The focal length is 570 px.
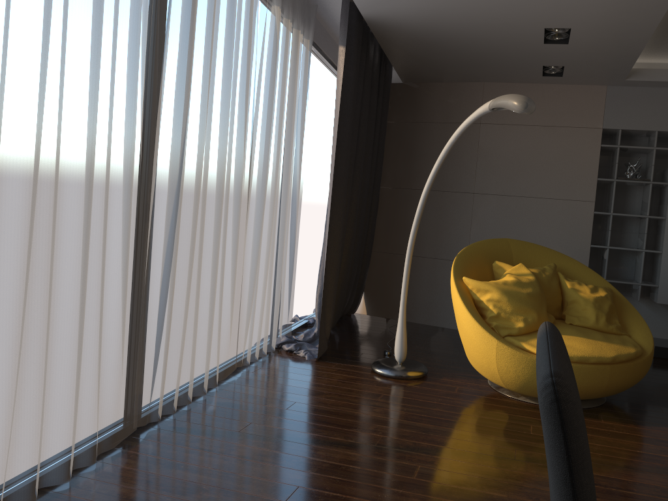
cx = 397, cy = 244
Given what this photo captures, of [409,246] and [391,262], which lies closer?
[409,246]

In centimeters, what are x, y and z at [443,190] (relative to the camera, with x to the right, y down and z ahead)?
(48, -56, 588)

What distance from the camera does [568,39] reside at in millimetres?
4319

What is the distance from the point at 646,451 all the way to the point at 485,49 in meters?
3.17

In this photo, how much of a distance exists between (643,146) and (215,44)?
4339 mm

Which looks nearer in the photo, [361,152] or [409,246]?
[409,246]

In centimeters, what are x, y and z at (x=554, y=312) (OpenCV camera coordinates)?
(112, 48, 409)

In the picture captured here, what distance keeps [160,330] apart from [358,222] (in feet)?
9.31

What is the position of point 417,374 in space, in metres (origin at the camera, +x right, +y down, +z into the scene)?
(0.14, 0.89, 3.93)

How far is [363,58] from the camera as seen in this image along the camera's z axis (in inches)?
187

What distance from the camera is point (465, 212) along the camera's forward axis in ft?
19.0

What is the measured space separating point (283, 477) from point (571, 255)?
12.9ft

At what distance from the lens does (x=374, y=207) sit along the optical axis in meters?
5.83

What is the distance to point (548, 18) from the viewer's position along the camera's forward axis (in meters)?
3.83

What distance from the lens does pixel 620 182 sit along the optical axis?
18.1 ft

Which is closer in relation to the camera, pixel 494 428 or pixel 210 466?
pixel 210 466

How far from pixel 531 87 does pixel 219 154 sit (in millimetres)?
3504

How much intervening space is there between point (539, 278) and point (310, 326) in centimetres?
231

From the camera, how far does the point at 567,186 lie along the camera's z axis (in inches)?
218

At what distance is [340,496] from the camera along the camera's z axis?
2.24m

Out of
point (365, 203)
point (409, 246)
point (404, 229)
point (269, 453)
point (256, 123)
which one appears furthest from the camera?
point (404, 229)

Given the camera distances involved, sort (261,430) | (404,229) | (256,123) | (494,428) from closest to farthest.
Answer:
(261,430)
(494,428)
(256,123)
(404,229)

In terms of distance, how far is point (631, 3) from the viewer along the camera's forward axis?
3.46m
